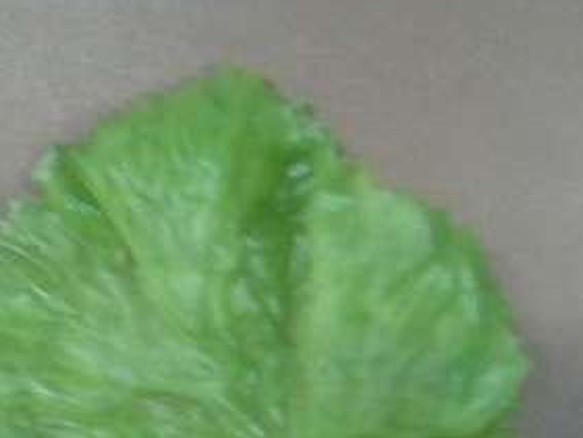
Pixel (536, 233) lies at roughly 17.8 cm from the camera.
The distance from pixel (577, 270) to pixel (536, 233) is 1.3 cm.
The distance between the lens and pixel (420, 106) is 17.7 cm.
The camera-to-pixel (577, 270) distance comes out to 17.8 cm.
